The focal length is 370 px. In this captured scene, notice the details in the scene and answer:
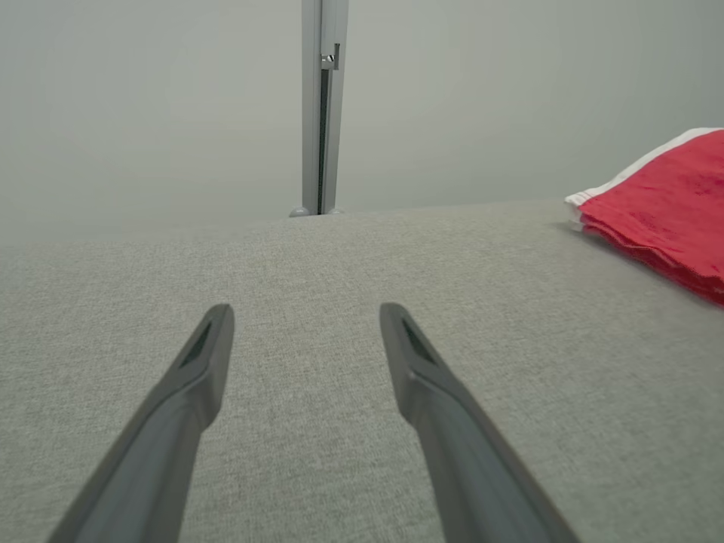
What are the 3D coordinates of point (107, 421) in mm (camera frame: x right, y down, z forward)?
(-113, 67, 148)

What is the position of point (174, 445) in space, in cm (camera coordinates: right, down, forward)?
(-3.3, 3.1, 6.1)

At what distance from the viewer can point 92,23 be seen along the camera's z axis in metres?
0.46

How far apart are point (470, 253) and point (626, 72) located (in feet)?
2.28

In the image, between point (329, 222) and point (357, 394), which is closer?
point (357, 394)

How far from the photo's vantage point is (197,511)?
0.12 metres

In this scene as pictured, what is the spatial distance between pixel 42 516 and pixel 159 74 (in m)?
0.58

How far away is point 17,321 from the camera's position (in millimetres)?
196

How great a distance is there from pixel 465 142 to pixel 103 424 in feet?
2.35

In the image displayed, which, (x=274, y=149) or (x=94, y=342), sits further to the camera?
(x=274, y=149)

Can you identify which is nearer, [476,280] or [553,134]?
[476,280]

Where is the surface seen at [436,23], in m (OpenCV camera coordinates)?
(0.112, -0.381, 0.595)

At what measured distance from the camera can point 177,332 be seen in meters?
0.20

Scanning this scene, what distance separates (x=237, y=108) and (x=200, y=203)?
17.4cm

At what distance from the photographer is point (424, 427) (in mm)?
76

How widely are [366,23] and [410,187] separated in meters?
0.28

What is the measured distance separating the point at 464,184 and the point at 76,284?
0.69m

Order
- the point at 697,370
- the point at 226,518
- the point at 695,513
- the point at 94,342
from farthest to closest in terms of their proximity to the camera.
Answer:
the point at 697,370 → the point at 94,342 → the point at 695,513 → the point at 226,518

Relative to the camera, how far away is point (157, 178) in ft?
1.93

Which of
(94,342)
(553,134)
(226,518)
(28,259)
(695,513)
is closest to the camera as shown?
(226,518)

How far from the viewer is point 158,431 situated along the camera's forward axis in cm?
6.0

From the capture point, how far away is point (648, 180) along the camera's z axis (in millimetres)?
334

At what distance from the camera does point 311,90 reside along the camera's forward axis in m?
0.60
